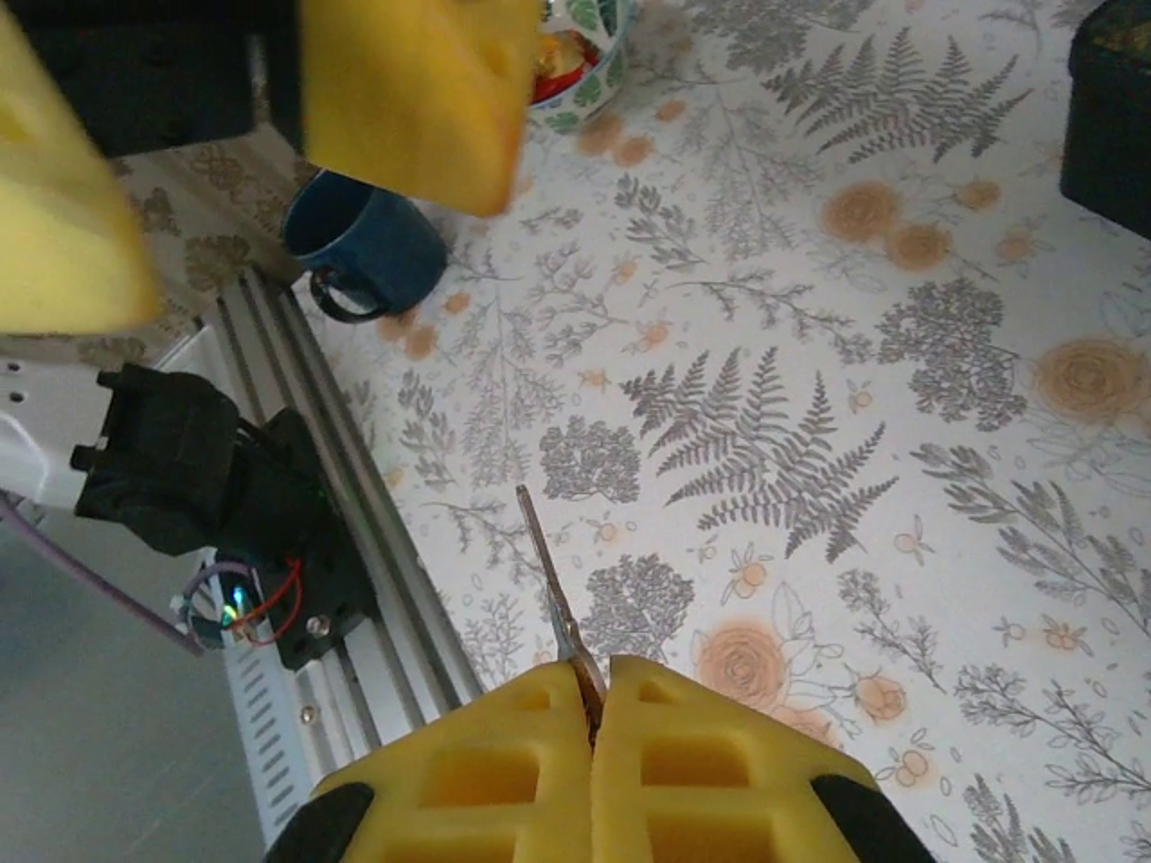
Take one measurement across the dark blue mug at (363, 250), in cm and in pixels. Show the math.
Physical size ≈ 11.7 cm
Endpoints: (306, 184), (411, 307)
Size in the image = √((411 - 306)² + (307 - 184)²) = 162 px
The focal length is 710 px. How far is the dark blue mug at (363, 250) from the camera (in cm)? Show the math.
Depth = focal length × physical size / size in the image = 710 × 11.7 / 162 = 51.3 cm
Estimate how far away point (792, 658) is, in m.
0.304
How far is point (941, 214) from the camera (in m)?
0.362
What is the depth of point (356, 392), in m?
0.521
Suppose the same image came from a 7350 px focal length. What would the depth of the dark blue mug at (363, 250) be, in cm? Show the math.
Depth = focal length × physical size / size in the image = 7350 × 11.7 / 162 = 530.8 cm
